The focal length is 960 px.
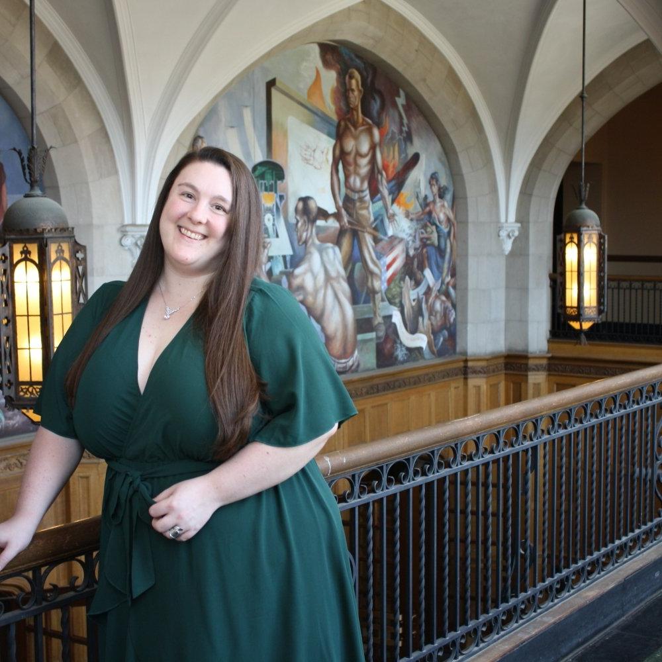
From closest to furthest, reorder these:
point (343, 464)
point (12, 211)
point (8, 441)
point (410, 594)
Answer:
point (343, 464), point (410, 594), point (12, 211), point (8, 441)

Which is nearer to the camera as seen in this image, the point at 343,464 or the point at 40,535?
the point at 40,535

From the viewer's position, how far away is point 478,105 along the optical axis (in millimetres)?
11031

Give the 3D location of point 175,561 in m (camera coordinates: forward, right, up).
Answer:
(1.96, -0.32, -0.47)

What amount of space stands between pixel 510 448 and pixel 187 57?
510 centimetres

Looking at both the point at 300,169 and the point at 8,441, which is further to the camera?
the point at 300,169

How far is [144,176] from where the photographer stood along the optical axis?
787cm

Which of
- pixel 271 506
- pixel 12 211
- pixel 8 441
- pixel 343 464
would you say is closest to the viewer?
pixel 271 506

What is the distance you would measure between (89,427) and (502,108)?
981 centimetres

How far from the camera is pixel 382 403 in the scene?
10531 mm

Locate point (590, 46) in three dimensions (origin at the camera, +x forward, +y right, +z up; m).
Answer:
(10.34, 2.78, 3.05)

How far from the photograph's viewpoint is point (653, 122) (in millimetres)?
16016

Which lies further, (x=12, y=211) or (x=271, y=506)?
(x=12, y=211)

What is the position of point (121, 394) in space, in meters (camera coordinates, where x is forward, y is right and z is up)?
(1.96, -0.43, -0.13)

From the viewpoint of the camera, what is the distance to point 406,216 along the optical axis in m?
10.7

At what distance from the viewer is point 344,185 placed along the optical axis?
9.79 metres

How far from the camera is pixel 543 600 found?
17.8 ft

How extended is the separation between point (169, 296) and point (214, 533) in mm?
507

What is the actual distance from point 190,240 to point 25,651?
18.3 feet

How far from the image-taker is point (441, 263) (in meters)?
11.5

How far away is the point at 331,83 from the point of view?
9547 millimetres

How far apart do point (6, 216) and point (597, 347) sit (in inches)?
372

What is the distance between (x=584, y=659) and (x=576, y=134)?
890 cm
